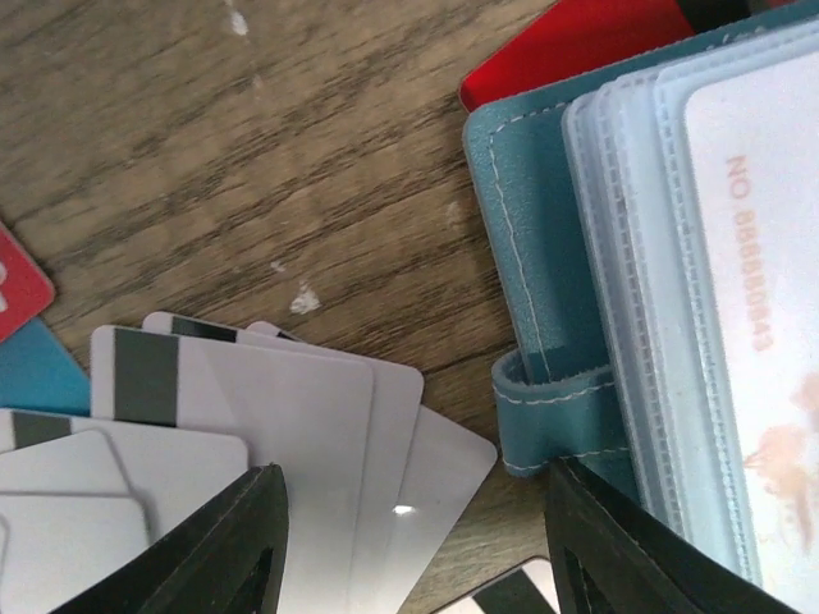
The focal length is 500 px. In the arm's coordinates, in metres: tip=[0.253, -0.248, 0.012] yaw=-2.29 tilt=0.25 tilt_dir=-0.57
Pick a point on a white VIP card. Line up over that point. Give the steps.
White VIP card: pixel (751, 124)
Where the gripper would land: (418, 481)
Gap right in the picture ≈ 0.045 m
Gap up in the picture ≈ 0.063 m
Picture right, in the arm's axes = (cos(yaw), sin(yaw)) = (cos(-2.29), sin(-2.29)) = (-0.659, -0.752)
Picture up, in the arm's axes = (-sin(yaw), cos(yaw)) = (0.752, -0.659)
Move = gap right × picture right + gap up × picture up = 0.045 × (-0.659, -0.752) + 0.063 × (0.752, -0.659) = (0.018, -0.075) m
Goal = tip + move = (0.253, -0.248) + (0.018, -0.075) = (0.271, -0.323) m
Length of the move = √(0.018² + (-0.075)²) = 0.077 m
Lined up before the move (within 0.02 m)? 0.077 ≥ 0.02, so no
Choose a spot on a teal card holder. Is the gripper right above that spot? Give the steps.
Teal card holder: pixel (556, 393)
Where the gripper would land: (418, 481)
Gap right in the picture ≈ 0.023 m
Gap up in the picture ≈ 0.024 m
Picture right, in the arm's axes = (cos(yaw), sin(yaw)) = (cos(-2.29), sin(-2.29)) = (-0.659, -0.752)
Picture up, in the arm's axes = (-sin(yaw), cos(yaw)) = (0.752, -0.659)
Move = gap right × picture right + gap up × picture up = 0.023 × (-0.659, -0.752) + 0.024 × (0.752, -0.659) = (0.003, -0.033) m
Goal = tip + move = (0.253, -0.248) + (0.003, -0.033) = (0.256, -0.281) m
Length of the move = √(0.003² + (-0.033)²) = 0.033 m
Lined up (within 0.02 m)? 0.033 ≥ 0.02, so no
